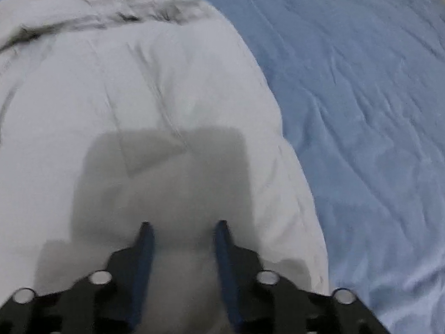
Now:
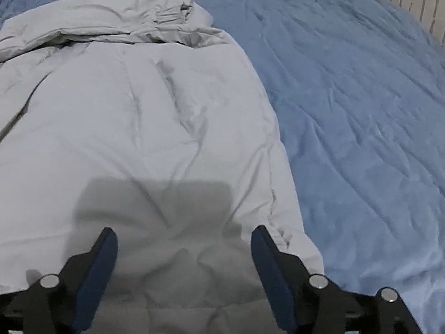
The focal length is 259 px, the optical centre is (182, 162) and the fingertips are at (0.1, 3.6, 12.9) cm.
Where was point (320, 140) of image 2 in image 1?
[326, 124]
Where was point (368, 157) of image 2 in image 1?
[379, 140]
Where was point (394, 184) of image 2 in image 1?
[407, 172]
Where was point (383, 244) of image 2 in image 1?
[395, 248]
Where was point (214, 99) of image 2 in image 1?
[203, 85]
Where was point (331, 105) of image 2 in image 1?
[334, 77]
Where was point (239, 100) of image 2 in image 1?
[232, 83]
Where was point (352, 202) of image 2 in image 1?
[363, 201]
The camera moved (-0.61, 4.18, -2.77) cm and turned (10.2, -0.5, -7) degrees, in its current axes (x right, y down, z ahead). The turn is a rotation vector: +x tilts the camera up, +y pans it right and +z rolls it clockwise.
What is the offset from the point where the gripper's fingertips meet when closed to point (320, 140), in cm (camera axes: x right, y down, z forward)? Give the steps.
Same point in image 1: (326, 124)
Lens distortion: noticeable, but triangulation still works here
With the camera's turn undone = (326, 124) rotated by (-10.2, 0.5, 7) degrees = (329, 188)
Parallax in y = 188 - 140 = 48 px
Pixels from centre = 188 - 162 = 26 px
Depth = (focal length * move down - pixels from centre * move ahead) / parallax = (259 * 4.18 - 26 * (-2.77)) / 48 = (1082.62 - (-72.02)) / 48 = 1154.64 / 48 = 24.1 cm
Right of the camera ≈ 14.4 cm
Down from the camera ≈ -2.3 cm
Offset = (right, down, depth) - fingertips = (14.4, -2.3, 24.1) - (0.1, 3.6, 12.9) = (14.3, -5.9, 11.2) cm
Would closing now pinch that exact spot? no
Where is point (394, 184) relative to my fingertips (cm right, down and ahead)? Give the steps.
Same point in image 1: (407, 172)
Lens distortion: too large to triangulate
Depth ≈ 18.6 cm
Right of the camera ≈ 20.3 cm
Down from the camera ≈ 2.1 cm
Offset = (right, down, depth) - fingertips = (20.3, 2.1, 18.6) - (0.1, 3.6, 12.9) = (20.2, -1.5, 5.7) cm
Would closing now pinch that exact spot? no
